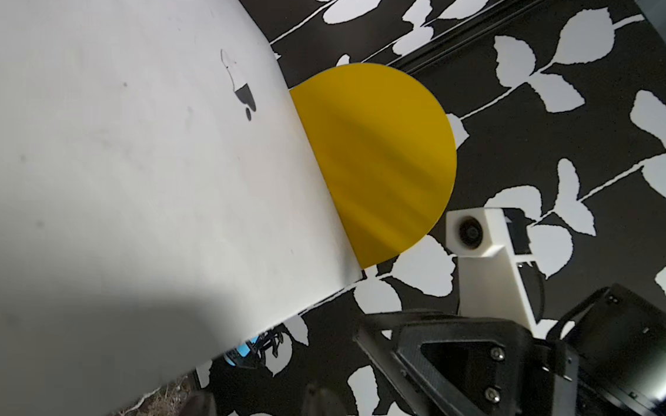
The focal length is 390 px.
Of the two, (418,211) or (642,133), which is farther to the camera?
(642,133)

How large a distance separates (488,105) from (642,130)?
21.6 centimetres

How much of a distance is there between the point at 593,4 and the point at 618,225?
0.344 meters

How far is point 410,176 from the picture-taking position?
41.0cm

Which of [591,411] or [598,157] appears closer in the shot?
[591,411]

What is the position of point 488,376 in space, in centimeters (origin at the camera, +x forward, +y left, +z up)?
(23.9, -8.0, -8.5)

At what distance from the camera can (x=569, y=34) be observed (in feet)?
2.430

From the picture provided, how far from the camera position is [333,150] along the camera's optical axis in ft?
1.408

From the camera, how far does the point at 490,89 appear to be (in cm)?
76.1

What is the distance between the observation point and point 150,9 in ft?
0.405

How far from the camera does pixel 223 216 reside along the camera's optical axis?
0.389 ft

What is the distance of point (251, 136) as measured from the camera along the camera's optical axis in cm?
19.0

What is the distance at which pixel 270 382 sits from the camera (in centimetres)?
79.9

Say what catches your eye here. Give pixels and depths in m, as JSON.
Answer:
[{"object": "laptop lid", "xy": [72, 147], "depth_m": 0.065}]

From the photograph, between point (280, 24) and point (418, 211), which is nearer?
point (418, 211)

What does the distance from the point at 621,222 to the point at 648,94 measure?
0.193 m

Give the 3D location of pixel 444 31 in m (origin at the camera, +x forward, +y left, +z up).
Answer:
(0.746, -0.192, 0.300)

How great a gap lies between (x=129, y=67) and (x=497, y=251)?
25.3cm
